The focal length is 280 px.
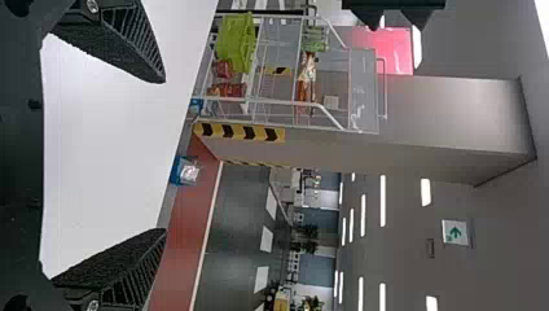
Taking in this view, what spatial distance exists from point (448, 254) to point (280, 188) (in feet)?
17.156

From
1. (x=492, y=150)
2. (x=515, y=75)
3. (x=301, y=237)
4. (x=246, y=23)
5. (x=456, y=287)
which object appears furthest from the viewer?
(x=301, y=237)

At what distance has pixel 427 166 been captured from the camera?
256.5 centimetres

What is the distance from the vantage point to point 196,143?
2.593 metres

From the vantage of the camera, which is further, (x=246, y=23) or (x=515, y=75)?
(x=515, y=75)

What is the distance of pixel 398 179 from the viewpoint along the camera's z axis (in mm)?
5636

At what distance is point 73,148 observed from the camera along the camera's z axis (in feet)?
1.053

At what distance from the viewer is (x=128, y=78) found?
403 millimetres

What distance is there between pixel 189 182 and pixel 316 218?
30.333ft

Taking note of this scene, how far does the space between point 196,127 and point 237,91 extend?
0.862 m

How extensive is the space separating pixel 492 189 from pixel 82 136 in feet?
10.373

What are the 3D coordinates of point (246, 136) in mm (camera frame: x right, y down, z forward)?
(-278, -153, 2443)

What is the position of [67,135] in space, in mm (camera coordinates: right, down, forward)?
(-236, -21, 312)

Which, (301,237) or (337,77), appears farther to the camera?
(301,237)

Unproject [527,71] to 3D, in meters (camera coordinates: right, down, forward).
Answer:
(2.027, -0.671, 2.271)

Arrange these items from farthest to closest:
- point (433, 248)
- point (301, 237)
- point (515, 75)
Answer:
point (301, 237) > point (433, 248) > point (515, 75)

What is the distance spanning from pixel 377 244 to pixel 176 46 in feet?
23.038

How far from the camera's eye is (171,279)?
7.673ft

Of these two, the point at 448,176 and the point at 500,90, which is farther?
the point at 448,176

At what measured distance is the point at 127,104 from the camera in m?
0.405

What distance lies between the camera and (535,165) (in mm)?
2098

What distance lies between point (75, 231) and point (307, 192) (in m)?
11.097

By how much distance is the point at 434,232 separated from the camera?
3727mm
